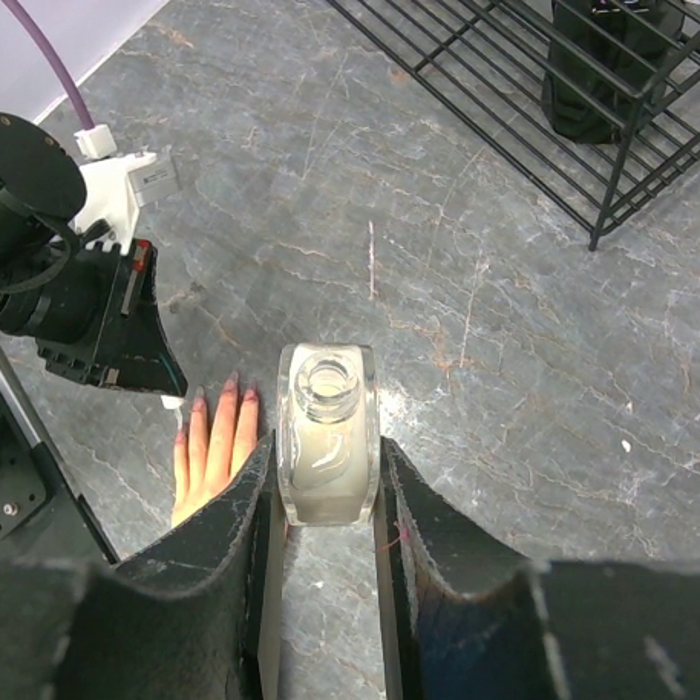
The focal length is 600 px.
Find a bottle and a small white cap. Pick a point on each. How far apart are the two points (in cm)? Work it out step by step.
Bottle: at (328, 435), depth ≈ 12.5 cm
Small white cap: at (95, 144), depth ≈ 39.2 cm
Difference across the image ≈ 22.6 cm
Depth difference = 39.2 - 12.5 = 26.7 cm
Total distance = sqrt(difference across the image^2 + depth difference^2) = sqrt(22.6^2 + 26.7^2) = 35.0 cm
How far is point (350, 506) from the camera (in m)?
0.128
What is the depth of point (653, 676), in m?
0.035
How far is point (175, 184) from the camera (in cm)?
40.1
